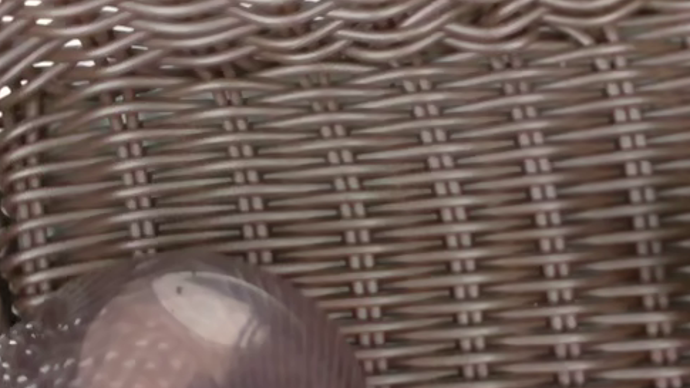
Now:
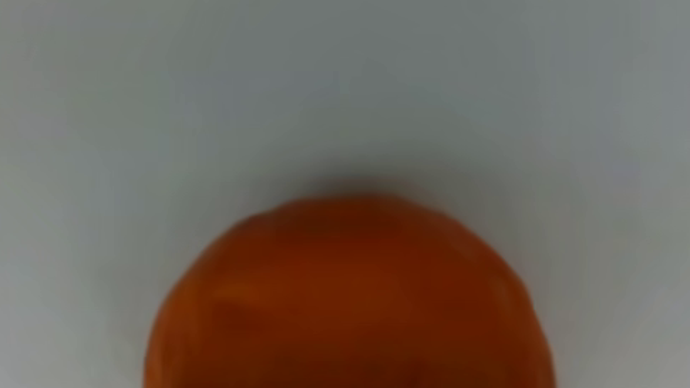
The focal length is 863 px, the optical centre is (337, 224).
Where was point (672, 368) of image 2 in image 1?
out of view
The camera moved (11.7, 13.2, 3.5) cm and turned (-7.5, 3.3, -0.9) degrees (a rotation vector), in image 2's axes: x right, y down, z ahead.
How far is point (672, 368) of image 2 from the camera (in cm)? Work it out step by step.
Same point in image 1: out of view, so can't triangulate
Estimated depth ≈ 18.4 cm
